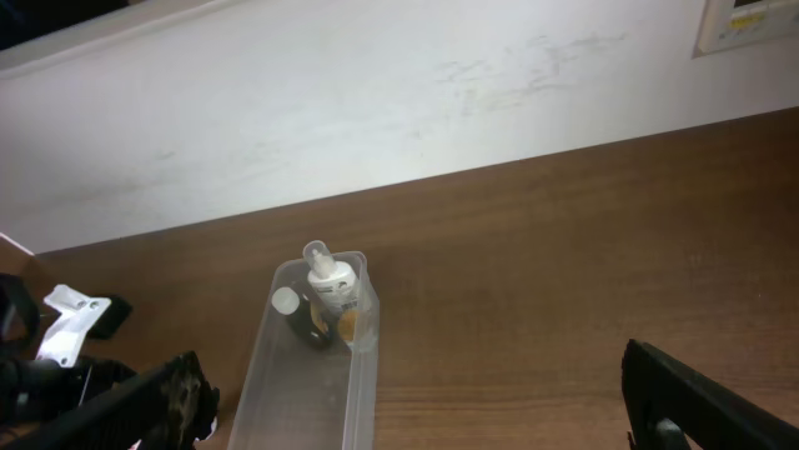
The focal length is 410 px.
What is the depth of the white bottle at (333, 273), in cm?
56.0
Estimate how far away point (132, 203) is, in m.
0.821
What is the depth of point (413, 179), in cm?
75.7
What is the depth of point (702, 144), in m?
0.629
